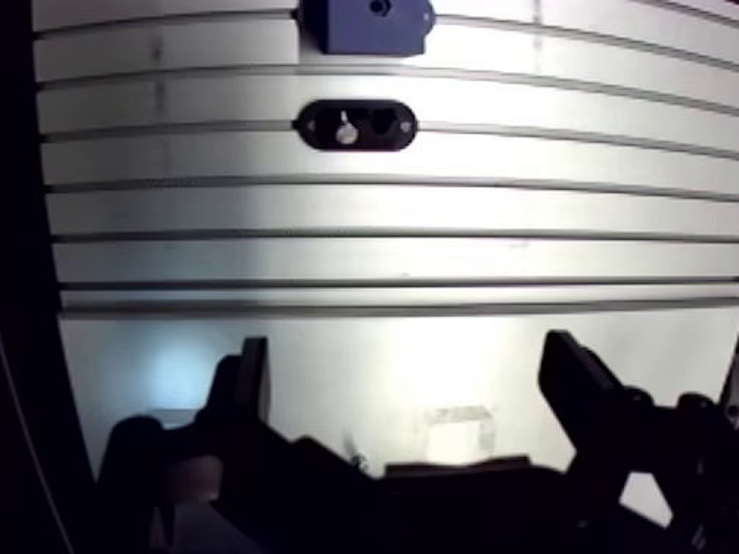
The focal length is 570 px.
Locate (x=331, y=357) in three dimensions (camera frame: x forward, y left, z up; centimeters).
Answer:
(55.3, 3.7, -7.9)

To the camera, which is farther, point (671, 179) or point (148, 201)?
point (671, 179)

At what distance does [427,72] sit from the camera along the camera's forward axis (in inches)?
19.17

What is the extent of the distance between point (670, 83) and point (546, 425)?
1.314ft

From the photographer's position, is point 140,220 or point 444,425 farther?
point 444,425

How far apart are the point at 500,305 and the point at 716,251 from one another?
28.6 cm

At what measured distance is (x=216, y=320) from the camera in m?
0.523

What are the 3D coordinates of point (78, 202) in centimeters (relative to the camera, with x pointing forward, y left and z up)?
(48.1, 27.2, 7.2)

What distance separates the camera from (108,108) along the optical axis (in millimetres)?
456

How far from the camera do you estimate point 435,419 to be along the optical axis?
1.947 feet

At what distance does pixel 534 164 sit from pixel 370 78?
0.576 feet

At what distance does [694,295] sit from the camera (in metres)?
0.597

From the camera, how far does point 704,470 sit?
0.367 ft

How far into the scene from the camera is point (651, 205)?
551 millimetres

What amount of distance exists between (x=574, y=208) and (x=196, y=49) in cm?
38.9

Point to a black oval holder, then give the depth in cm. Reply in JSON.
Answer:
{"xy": [357, 124], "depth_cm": 47.7}

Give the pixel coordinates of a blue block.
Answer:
[365,22]

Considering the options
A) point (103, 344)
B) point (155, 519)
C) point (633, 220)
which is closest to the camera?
point (155, 519)

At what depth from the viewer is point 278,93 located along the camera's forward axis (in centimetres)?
47.3
